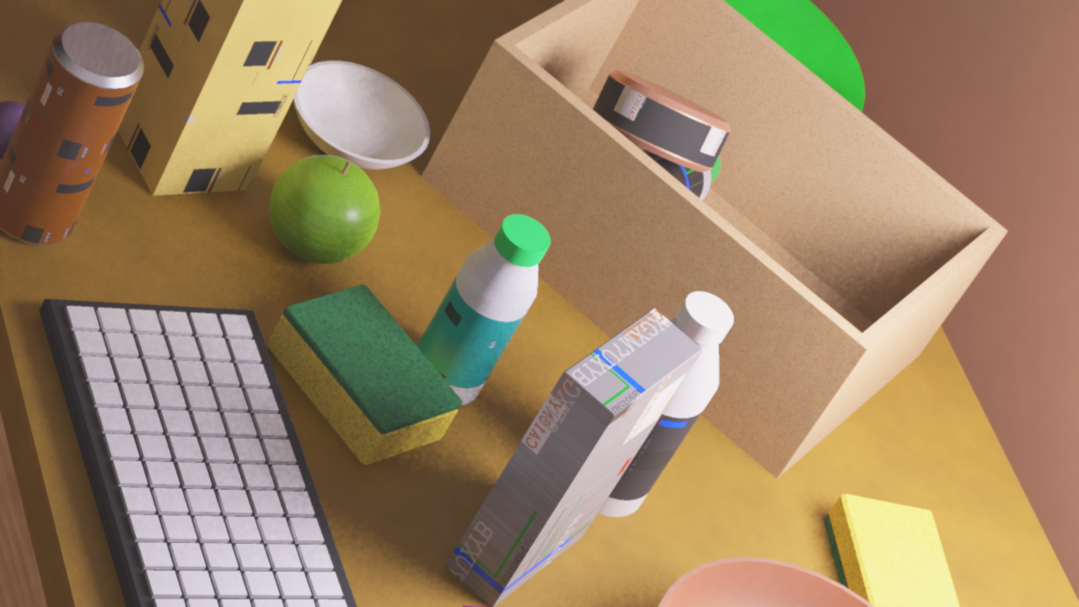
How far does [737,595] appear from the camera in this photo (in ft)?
5.898

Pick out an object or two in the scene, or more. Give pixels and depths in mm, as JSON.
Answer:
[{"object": "sponge", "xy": [364, 373], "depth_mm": 1800}, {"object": "bowl", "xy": [361, 115], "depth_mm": 2017}]

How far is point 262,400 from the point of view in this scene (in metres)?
1.774

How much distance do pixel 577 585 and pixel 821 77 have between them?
593 millimetres

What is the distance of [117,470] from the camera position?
5.542 ft

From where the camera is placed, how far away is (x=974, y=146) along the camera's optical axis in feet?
7.541

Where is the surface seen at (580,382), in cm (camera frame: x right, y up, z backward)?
(2.2, -4.2, -166.4)

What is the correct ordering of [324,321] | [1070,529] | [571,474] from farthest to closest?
[1070,529]
[324,321]
[571,474]

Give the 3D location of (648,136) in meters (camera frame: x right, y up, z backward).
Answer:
(0.068, 0.104, -1.946)

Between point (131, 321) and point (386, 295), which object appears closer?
point (131, 321)

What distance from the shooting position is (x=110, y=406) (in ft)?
5.656

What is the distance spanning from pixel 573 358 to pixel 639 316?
0.050m

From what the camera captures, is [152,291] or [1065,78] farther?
[1065,78]

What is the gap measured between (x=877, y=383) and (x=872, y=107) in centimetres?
44.7

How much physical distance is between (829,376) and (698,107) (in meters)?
0.209

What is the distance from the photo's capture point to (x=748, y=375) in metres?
1.924

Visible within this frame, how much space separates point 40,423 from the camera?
1714mm

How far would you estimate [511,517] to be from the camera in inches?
67.88
